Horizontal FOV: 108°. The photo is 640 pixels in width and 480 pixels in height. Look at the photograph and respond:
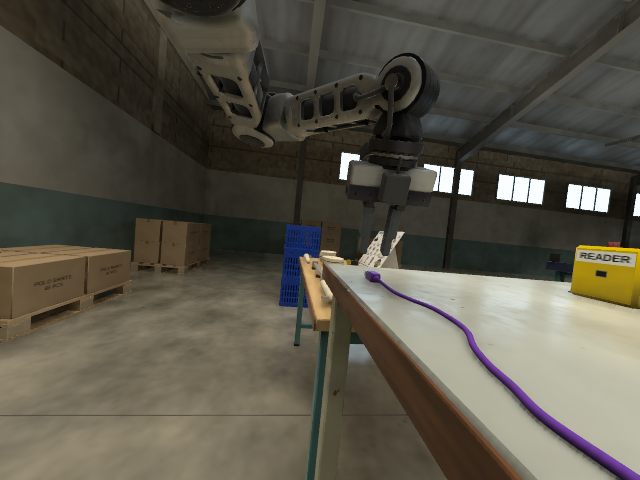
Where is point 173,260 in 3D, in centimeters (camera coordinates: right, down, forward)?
(-238.1, 33.3, 381.7)

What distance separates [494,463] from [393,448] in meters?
1.296

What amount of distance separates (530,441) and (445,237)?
968.3 centimetres

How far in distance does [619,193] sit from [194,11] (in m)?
15.351

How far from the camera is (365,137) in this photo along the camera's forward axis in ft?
26.582

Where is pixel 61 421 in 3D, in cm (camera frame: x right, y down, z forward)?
(-111.1, 78.0, 100.9)

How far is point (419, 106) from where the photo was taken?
0.886 ft

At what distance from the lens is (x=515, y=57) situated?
540.9 centimetres

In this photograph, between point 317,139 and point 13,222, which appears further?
point 317,139

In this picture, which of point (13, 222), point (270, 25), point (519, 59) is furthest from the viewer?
point (519, 59)

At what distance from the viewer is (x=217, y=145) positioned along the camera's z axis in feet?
24.759

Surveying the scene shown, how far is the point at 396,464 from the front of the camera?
96.1 centimetres

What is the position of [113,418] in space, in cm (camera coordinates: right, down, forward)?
(-92.2, 79.7, 104.8)

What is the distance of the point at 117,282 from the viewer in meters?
2.500

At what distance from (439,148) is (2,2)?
9639 mm

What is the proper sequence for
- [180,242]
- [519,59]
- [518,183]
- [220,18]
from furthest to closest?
[518,183], [519,59], [180,242], [220,18]

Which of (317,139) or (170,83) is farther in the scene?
(317,139)

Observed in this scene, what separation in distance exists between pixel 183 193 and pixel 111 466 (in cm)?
629.1

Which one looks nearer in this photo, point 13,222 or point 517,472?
point 517,472

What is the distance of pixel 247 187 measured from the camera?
772.1cm

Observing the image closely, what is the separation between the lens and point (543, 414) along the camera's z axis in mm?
98

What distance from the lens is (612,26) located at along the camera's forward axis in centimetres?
449.8

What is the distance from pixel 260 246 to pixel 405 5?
270.23 inches
